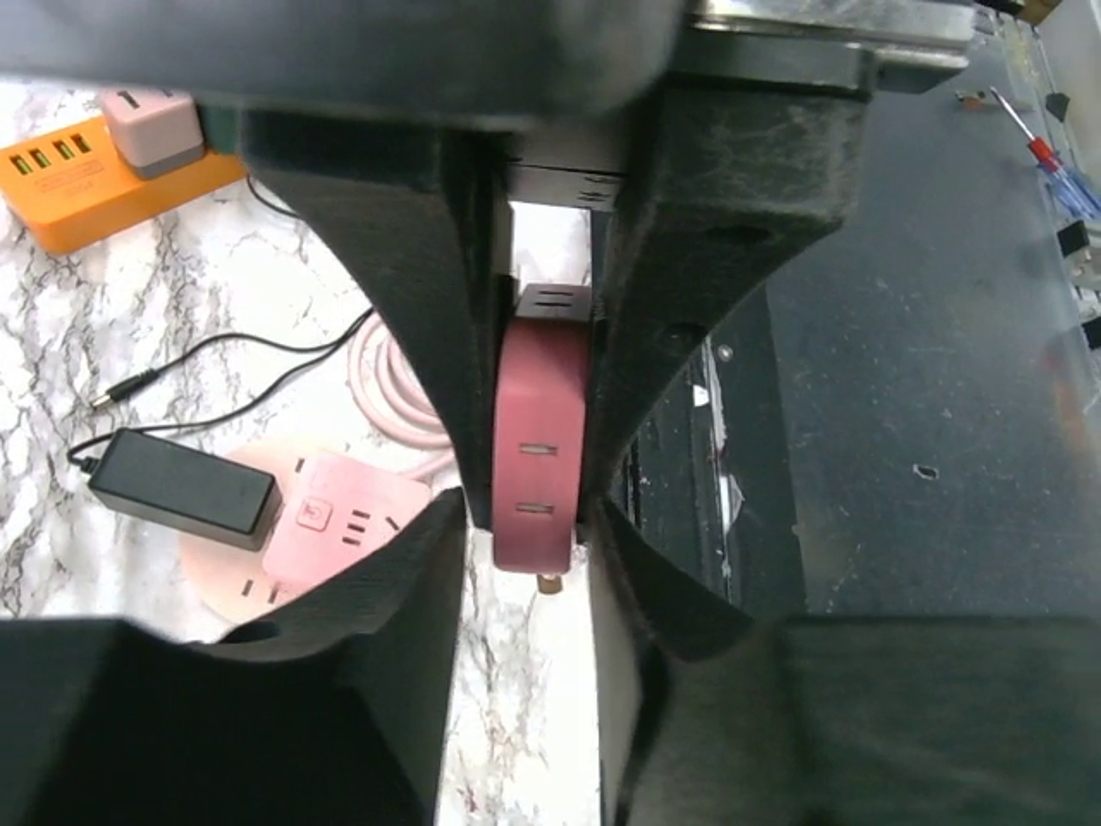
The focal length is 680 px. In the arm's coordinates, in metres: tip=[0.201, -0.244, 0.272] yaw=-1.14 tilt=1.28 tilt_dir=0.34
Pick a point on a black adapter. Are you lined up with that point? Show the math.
Black adapter: pixel (147, 477)
Where the gripper would land, going straight down: (525, 506)
Gap right in the image ≈ -0.122 m
Gap up in the image ≈ 0.048 m
Image right, in the arm's axes = (cos(yaw), sin(yaw)) = (cos(-1.14), sin(-1.14)) = (0.418, -0.909)
Image up, in the arm's axes = (-sin(yaw), cos(yaw)) = (0.909, 0.418)
Move = gap right × image right + gap up × image up = -0.122 × (0.418, -0.909) + 0.048 × (0.909, 0.418) = (-0.007, 0.131) m
New position = tip + move = (0.201, -0.244) + (-0.007, 0.131) = (0.194, -0.113) m
Length of the move = √((-0.007)² + 0.131²) = 0.131 m
Lined up (within 0.02 m)? 0.131 ≥ 0.02, so no
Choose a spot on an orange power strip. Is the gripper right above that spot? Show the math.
Orange power strip: pixel (66, 181)
Where the gripper would land, going straight down: (525, 506)
Gap right in the image ≈ -0.203 m
Gap up in the image ≈ 0.217 m
Image right, in the arm's axes = (cos(yaw), sin(yaw)) = (cos(-1.14), sin(-1.14)) = (0.418, -0.909)
Image up, in the arm's axes = (-sin(yaw), cos(yaw)) = (0.909, 0.418)
Move = gap right × image right + gap up × image up = -0.203 × (0.418, -0.909) + 0.217 × (0.909, 0.418) = (0.112, 0.275) m
New position = tip + move = (0.201, -0.244) + (0.112, 0.275) = (0.313, 0.031) m
Length of the move = √(0.112² + 0.275²) = 0.297 m
Lined up (within 0.02 m)? 0.297 ≥ 0.02, so no
